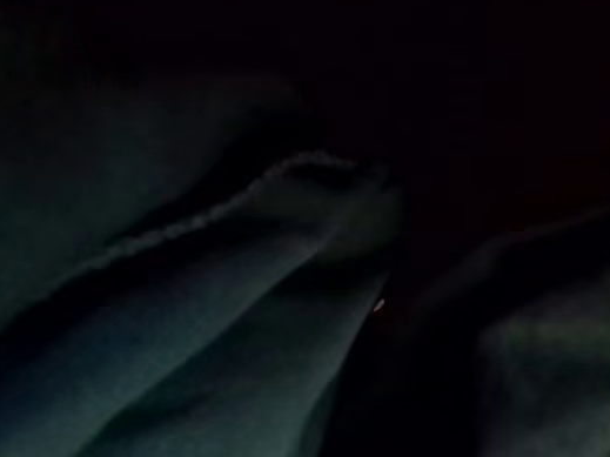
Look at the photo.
Looking at this photo, what's the depth of point 6,12 (meters)?
0.044 metres.
Depth to point 35,72, please. Use meters.
0.044 metres.
From the camera, how far is point 55,38 (meters)?
0.047 metres.
